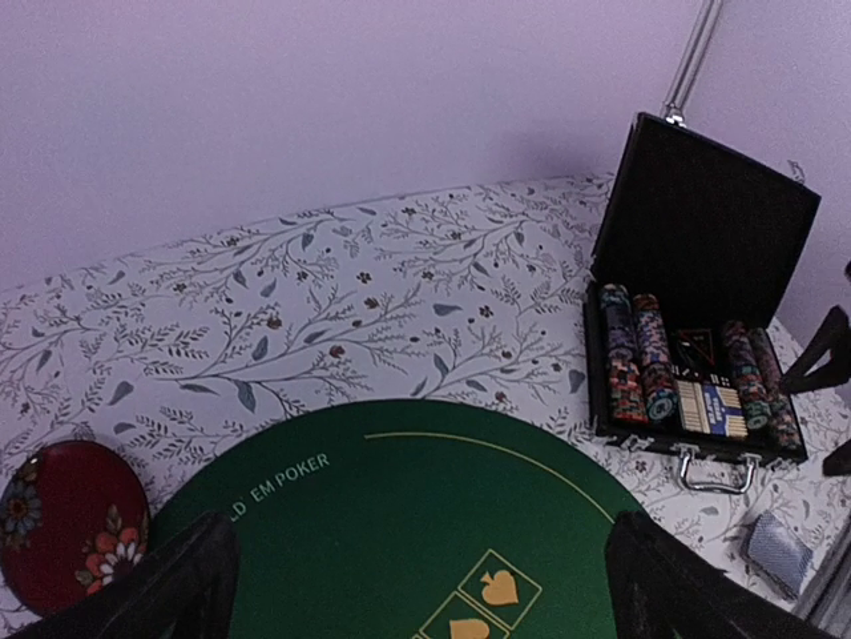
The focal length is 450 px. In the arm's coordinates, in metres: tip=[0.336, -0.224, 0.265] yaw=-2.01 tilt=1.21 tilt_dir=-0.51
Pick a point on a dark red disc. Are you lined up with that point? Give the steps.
Dark red disc: pixel (75, 515)
Spot straight below the gripper: (366, 622)
Gap right in the picture ≈ -0.248 m
Gap up in the picture ≈ 0.039 m
Picture right, in the arm's axes = (cos(yaw), sin(yaw)) = (cos(-2.01), sin(-2.01)) = (-0.425, -0.905)
Picture up, in the arm's axes = (-sin(yaw), cos(yaw)) = (0.905, -0.425)
Move = gap right × picture right + gap up × picture up = -0.248 × (-0.425, -0.905) + 0.039 × (0.905, -0.425) = (0.141, 0.208) m
Goal = tip + move = (0.336, -0.224) + (0.141, 0.208) = (0.477, -0.016) m
Distance to move = √(0.141² + 0.208²) = 0.251 m
Lined up (within 0.02 m)? 0.251 ≥ 0.02, so no
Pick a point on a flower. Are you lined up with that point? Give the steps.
Flower: pixel (120, 553)
Spot straight below the gripper: (366, 622)
Gap right in the picture ≈ -0.196 m
Gap up in the picture ≈ 0.020 m
Picture right, in the arm's axes = (cos(yaw), sin(yaw)) = (cos(-2.01), sin(-2.01)) = (-0.425, -0.905)
Picture up, in the arm's axes = (-sin(yaw), cos(yaw)) = (0.905, -0.425)
Move = gap right × picture right + gap up × picture up = -0.196 × (-0.425, -0.905) + 0.020 × (0.905, -0.425) = (0.101, 0.169) m
Goal = tip + move = (0.336, -0.224) + (0.101, 0.169) = (0.437, -0.055) m
Distance to move = √(0.101² + 0.169²) = 0.197 m
Lined up (within 0.02 m)? 0.197 ≥ 0.02, so no
